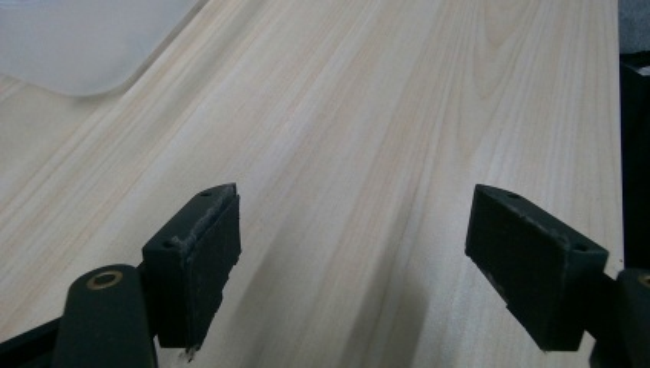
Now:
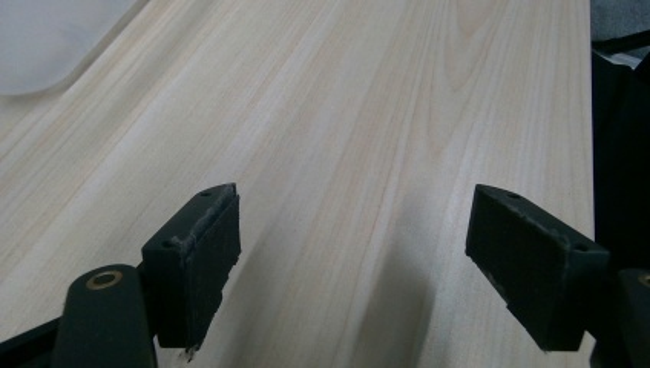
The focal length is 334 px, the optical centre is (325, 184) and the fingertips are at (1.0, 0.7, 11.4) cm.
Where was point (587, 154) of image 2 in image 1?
[616, 161]
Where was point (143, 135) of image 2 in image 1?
[193, 134]
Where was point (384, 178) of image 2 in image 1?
[415, 179]
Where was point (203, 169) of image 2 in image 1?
[247, 166]
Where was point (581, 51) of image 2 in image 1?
[609, 62]
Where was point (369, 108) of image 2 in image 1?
[401, 114]
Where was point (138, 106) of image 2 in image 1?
[189, 107]
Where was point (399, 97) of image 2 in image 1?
[430, 103]
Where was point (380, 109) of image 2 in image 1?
[412, 114]
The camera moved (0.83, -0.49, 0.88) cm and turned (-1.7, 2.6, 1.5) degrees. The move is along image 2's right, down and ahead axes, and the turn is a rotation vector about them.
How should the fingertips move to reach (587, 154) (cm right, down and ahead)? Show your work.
Same point in image 1: (616, 161)
Lens distortion: small
Without the rotation = (616, 161) rotated by (1.7, -2.6, -1.5) degrees = (590, 145)
Disparity in y = 145 − 154 = -9 px, too small to triangulate
Depth ≈ 15.3 cm
Right of the camera ≈ 12.2 cm
Down from the camera ≈ -1.4 cm
From the fingertips = (right, down, depth) − fingertips = (12.2, -1.4, 15.3) − (1.0, 0.7, 11.4) = (11.2, -2.1, 3.9) cm
Between the fingers? no
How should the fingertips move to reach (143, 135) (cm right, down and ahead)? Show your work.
Same point in image 1: (193, 134)
Lens distortion: small
Without the rotation = (193, 134) rotated by (1.7, -2.6, -1.5) degrees = (173, 127)
Disparity in x = 173 − 143 = 30 px
Pixels from centre = 173 − 325 = -152 px
Depth = (focal length × move right − pixels from centre × move ahead) / disparity = (334 × 0.83 − (-152) × 0.88) / 30 = (277.22 − (-133.76)) / 30 = 410.98 / 30 = 13.7 cm
Right of the camera = (x − centre x) × depth / focal length = (143 − 325) × 13.7 / 334 = -7.5 cm
Down from the camera = (y − centre y) × depth / focal length = (135 − 184) × 13.7 / 334 = -2.0 cm
From the fingertips = (right, down, depth) − fingertips = (-7.5, -2.0, 13.7) − (1.0, 0.7, 11.4) = (-8.5, -2.7, 2.3) cm
Between the fingers? no
